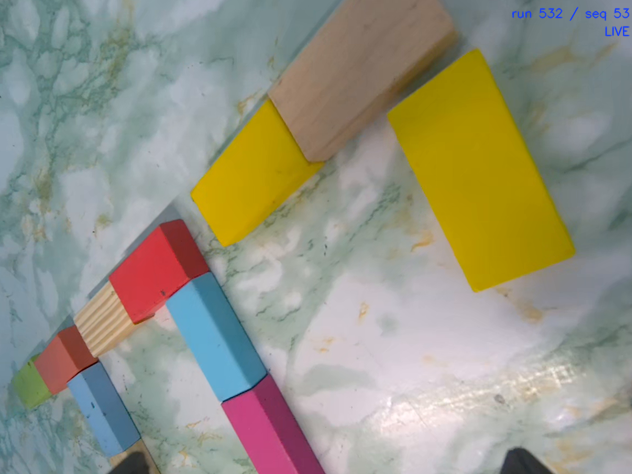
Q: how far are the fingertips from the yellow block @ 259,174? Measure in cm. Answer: 9.9
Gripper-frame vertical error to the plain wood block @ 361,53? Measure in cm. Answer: 9.1 up
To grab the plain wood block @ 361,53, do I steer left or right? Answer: right
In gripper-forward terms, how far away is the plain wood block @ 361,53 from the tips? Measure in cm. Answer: 7.0
